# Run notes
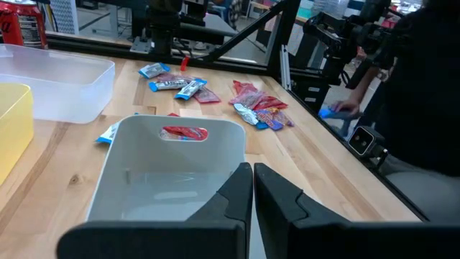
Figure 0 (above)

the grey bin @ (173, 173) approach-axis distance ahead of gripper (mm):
165
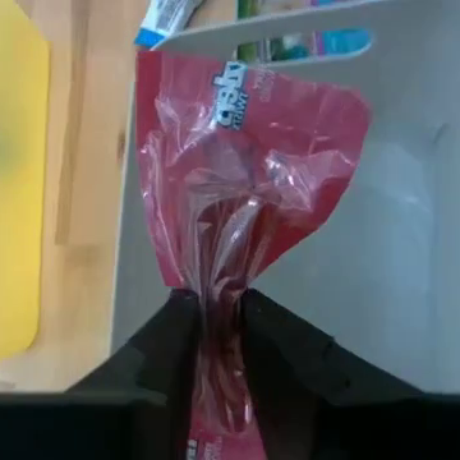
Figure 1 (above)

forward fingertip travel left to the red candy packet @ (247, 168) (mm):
8
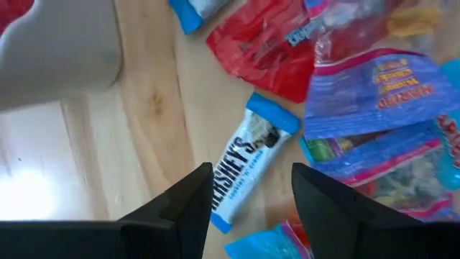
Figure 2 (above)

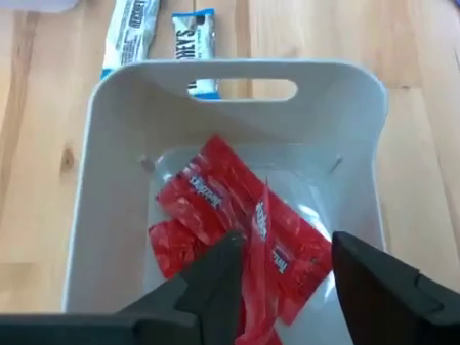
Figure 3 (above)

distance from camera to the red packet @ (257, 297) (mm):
187
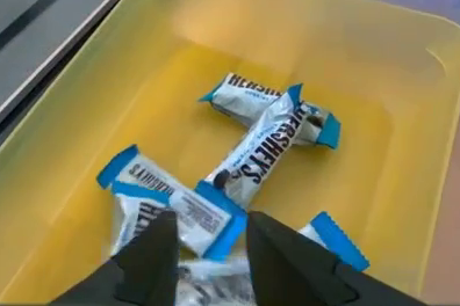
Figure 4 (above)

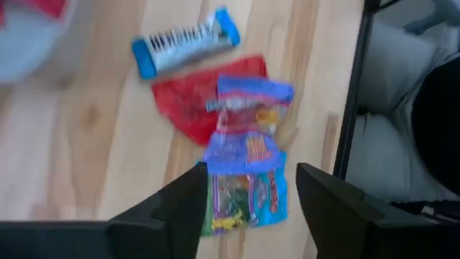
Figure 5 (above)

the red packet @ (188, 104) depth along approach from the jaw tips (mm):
100
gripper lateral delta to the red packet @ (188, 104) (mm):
48 to the left
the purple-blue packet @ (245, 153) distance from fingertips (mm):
104
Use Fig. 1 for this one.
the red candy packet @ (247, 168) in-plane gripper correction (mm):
7 to the right, 35 up
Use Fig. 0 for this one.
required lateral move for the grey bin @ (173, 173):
left
